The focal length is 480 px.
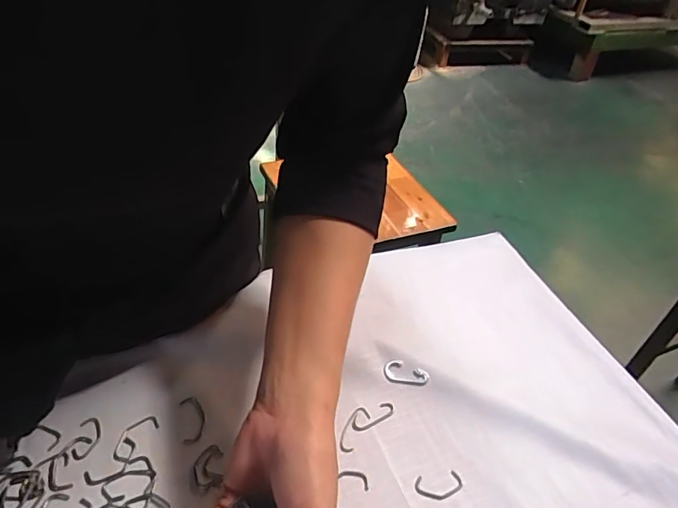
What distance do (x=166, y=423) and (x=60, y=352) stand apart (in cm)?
9.3

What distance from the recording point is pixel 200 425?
14.52 inches

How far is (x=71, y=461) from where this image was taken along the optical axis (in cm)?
34.2

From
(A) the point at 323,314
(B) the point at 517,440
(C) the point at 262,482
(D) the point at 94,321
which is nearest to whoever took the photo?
(C) the point at 262,482

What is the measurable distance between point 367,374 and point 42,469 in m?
0.25

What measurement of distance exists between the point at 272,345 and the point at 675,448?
0.33 metres

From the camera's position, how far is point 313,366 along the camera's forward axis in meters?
0.29

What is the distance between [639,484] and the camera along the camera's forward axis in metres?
0.36

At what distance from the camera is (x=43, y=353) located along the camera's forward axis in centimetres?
32.7

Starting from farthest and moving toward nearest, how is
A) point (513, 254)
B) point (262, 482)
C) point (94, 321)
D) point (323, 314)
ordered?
point (513, 254) > point (94, 321) > point (323, 314) > point (262, 482)

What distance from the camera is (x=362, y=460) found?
35.9 cm

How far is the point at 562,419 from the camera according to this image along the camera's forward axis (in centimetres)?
40.2

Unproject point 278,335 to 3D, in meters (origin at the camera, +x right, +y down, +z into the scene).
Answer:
(-0.039, 0.053, 0.312)

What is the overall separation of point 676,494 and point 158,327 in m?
0.41

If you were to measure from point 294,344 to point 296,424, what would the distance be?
50 millimetres

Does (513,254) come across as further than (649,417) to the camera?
Yes

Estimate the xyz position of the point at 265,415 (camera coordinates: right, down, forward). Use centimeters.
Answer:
(-4.3, 9.5, 28.5)

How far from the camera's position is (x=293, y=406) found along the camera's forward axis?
282 mm

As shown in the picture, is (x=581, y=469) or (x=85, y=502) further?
(x=581, y=469)

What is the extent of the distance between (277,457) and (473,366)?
0.22 m

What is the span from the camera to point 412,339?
443 mm

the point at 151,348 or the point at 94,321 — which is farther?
the point at 151,348

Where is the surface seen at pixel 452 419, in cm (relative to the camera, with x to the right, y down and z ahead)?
(9.1, 13.3, 38.8)
